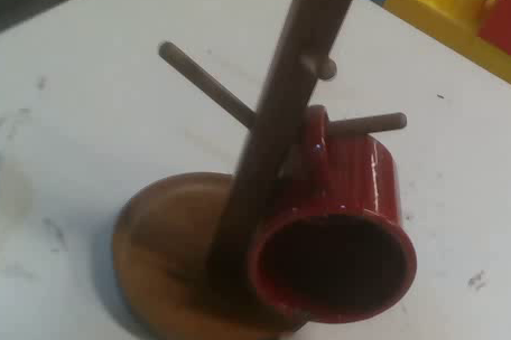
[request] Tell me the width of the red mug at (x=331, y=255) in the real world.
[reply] 3.4 inches
